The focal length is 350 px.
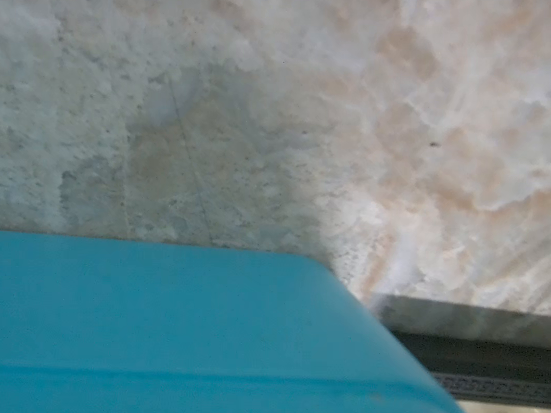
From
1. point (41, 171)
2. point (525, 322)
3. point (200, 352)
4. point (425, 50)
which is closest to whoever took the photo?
point (200, 352)

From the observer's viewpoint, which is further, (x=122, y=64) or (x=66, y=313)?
(x=122, y=64)

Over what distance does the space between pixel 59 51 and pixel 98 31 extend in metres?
0.011

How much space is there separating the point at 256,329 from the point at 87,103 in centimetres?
6.6

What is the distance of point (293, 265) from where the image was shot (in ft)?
0.330

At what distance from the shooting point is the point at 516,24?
0.354ft

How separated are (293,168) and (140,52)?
0.048m

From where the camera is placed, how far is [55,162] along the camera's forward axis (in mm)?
84

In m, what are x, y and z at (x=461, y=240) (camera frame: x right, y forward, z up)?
(0.053, 0.122, -0.011)

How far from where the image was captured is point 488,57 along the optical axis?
0.355 ft

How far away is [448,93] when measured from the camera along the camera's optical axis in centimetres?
10.8

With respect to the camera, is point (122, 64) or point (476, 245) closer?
point (122, 64)

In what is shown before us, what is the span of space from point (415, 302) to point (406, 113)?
0.181 feet

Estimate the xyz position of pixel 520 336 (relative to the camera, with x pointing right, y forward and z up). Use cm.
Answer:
(7.9, 13.8, -4.2)

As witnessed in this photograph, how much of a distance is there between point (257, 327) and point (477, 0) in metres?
0.091

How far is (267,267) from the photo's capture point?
0.314ft

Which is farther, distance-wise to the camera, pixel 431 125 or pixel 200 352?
pixel 431 125

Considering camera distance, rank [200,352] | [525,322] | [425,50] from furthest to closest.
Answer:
[525,322] > [425,50] > [200,352]

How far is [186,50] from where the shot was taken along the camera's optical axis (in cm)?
8.7

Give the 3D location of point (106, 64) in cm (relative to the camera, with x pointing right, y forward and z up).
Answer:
(-4.1, 8.2, 3.3)

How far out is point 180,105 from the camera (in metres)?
0.090

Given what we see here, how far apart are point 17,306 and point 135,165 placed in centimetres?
4.5

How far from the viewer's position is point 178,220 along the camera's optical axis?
0.097 metres
